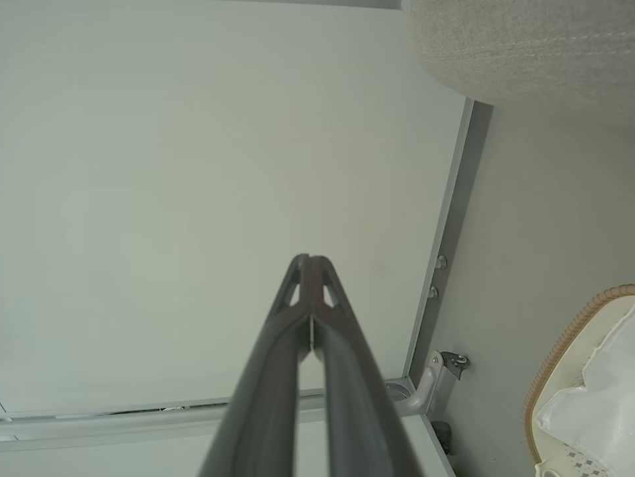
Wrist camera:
Estimate depth: the surface at x=417, y=126. (in centimetres) Number only.
66.5
From the camera, how far is the surface at x=529, y=30 (centimetres)? Number only.
19.2
Has the surface at x=59, y=216 got more than 140 centimeters of space between it and the camera? Yes or no?
No.
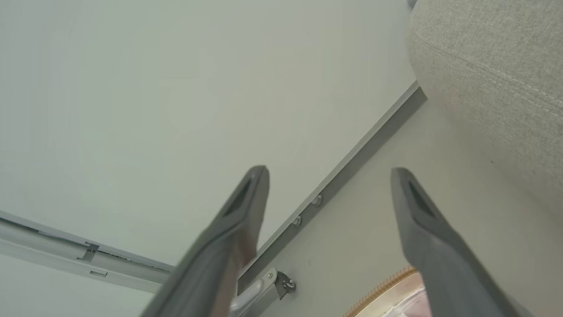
Estimate depth: the surface at x=298, y=283. (in centimetres) Number only.
85.7
From the camera, how far is the surface at x=35, y=273 (centimetres)? Number only.
71.6
Has the surface at x=238, y=76 got more than 30 centimeters of space between it and the camera? Yes or no?
Yes.
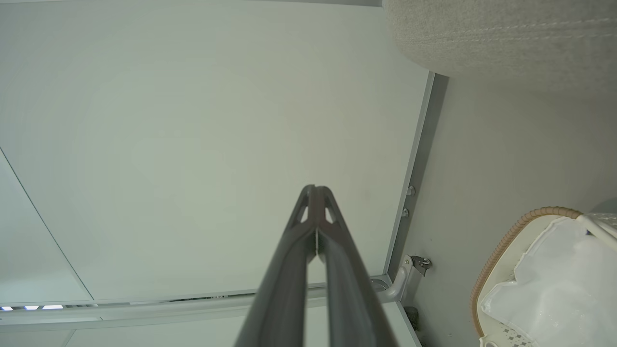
Estimate depth: the surface at x=417, y=133. (in centimetres) Number only.
71.9
From the camera, how far is the surface at x=215, y=263 (centimetres)? Number only.
87.2
Has the surface at x=244, y=288 got more than 200 centimeters of space between it and the camera? Yes or no?
No.
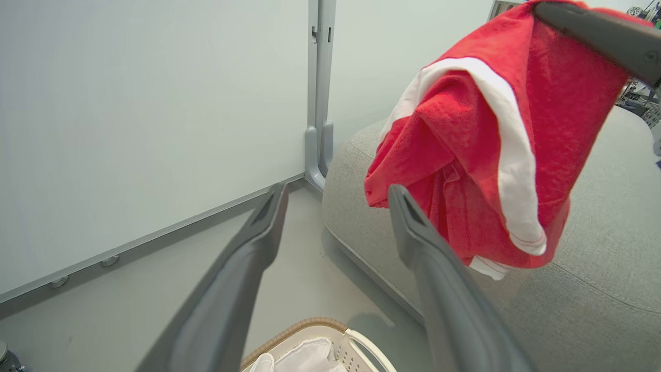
Estimate depth: the surface at x=75, y=303. (in centimetres) Number only.
50.9
From the camera, how far is the surface at x=161, y=105 (centimetres)? Number only.
48.1
Has the surface at x=258, y=156 got more than 30 centimeters of space between it and the camera? Yes or no?
Yes.
